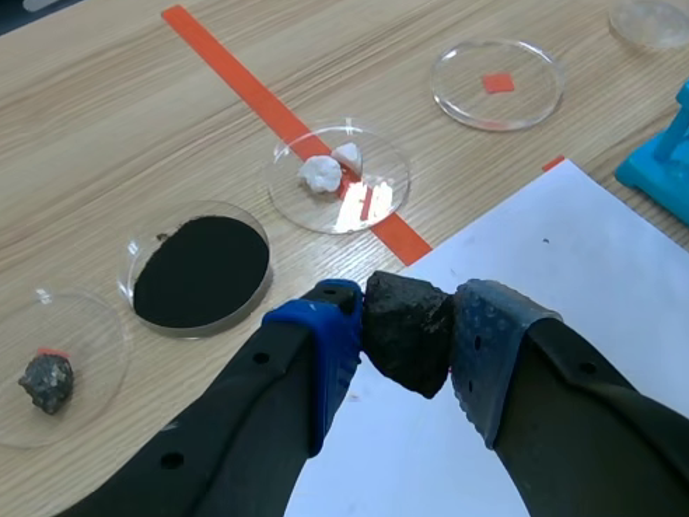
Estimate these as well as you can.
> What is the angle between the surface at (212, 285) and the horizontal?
3 deg
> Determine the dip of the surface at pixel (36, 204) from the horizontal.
0 deg
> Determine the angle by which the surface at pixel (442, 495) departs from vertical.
89 deg
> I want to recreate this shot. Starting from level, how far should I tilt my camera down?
56 deg
